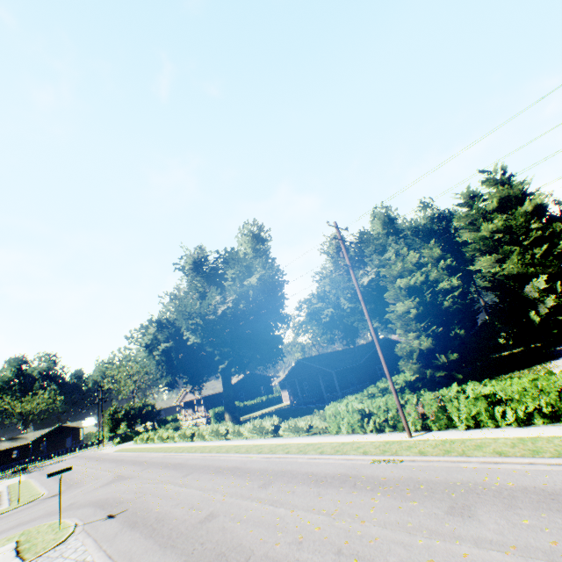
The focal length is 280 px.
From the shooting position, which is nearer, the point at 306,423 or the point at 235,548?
the point at 235,548

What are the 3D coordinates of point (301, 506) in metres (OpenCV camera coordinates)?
(0.69, 7.58, 9.45)

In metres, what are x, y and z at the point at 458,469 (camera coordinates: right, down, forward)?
(5.83, 6.18, 9.22)

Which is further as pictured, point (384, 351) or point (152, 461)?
point (384, 351)

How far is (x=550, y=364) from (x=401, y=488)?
21.9 meters

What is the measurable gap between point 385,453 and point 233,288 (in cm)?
2105

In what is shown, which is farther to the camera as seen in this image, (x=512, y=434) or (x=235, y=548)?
(x=512, y=434)

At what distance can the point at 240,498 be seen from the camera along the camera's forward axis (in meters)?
11.5

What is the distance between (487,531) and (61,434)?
96.6 m

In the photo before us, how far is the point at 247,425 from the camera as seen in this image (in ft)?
79.0

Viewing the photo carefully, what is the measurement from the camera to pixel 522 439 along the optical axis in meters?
9.91

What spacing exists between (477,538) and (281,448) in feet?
43.6

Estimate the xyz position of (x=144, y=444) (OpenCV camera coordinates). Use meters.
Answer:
(-19.42, 23.29, 39.97)

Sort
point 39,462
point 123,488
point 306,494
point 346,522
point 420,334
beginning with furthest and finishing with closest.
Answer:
point 39,462
point 420,334
point 123,488
point 306,494
point 346,522

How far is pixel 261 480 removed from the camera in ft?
42.5

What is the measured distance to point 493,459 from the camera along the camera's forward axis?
357 inches

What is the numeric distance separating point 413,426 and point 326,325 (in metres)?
36.5

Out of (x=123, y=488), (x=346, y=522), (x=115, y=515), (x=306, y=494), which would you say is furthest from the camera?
(x=123, y=488)

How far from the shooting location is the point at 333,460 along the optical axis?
43.4ft

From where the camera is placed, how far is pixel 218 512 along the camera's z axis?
35.2ft

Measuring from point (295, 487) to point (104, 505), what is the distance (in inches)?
471

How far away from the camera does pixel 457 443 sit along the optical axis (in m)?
11.0

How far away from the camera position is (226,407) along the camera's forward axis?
3494 cm
